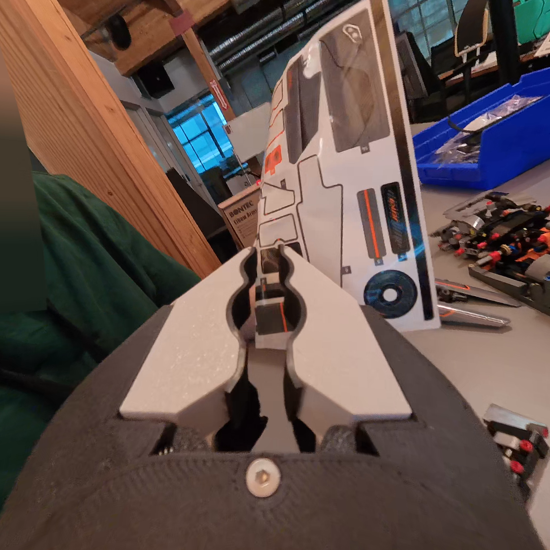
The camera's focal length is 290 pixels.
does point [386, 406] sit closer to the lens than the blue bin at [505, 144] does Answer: Yes
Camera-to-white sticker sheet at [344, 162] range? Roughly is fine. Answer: The white sticker sheet at [344, 162] has a depth from the camera of 5 inches.
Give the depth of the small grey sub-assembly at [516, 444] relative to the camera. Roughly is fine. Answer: The z-distance from the camera to the small grey sub-assembly at [516, 444] is 8 inches.
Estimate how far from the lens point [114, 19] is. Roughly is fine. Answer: The range from the camera to point [114, 19] is 151 inches.
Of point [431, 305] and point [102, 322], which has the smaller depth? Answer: In this photo, of point [431, 305] and point [102, 322], the one closer to the camera is point [431, 305].
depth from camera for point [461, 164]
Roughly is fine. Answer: From the lens, point [461, 164] is about 21 inches away.
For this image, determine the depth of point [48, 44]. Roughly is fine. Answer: Along the camera's viewing axis, point [48, 44] is 21 inches out.
